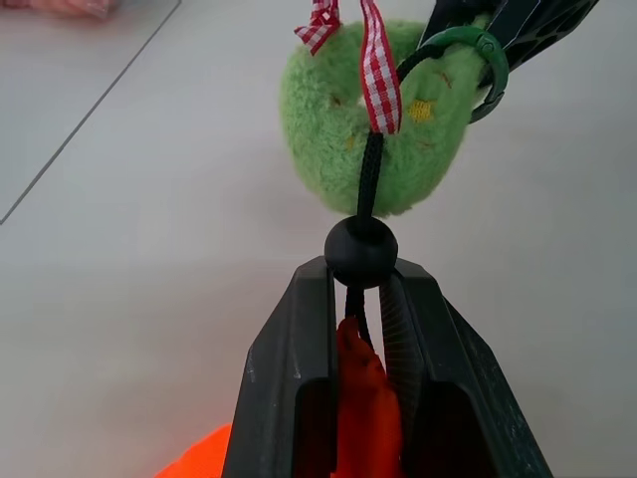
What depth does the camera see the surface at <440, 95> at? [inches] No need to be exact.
Roughly 3 in.
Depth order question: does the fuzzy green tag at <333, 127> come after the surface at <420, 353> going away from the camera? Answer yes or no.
yes
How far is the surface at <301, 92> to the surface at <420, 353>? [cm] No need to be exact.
Best guess: 6 cm.
